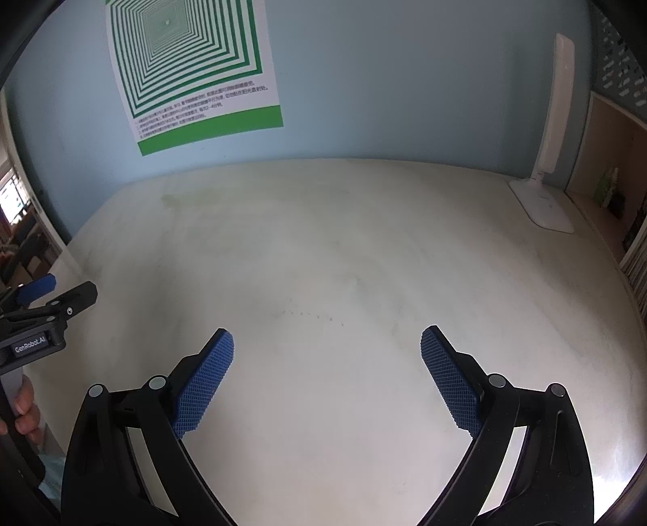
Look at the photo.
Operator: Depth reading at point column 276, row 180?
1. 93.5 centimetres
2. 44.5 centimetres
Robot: 2. 44.5 centimetres
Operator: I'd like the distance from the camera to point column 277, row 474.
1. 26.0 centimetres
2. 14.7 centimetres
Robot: 2. 14.7 centimetres
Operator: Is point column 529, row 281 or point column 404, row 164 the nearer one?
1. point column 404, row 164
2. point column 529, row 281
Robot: 2. point column 529, row 281
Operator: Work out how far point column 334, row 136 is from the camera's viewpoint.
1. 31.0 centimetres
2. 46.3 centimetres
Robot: 2. 46.3 centimetres
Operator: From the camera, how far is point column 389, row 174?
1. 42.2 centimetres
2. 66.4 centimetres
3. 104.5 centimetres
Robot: 1. 42.2 centimetres
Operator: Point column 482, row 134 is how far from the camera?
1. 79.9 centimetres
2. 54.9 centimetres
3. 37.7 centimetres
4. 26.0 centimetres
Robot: 3. 37.7 centimetres
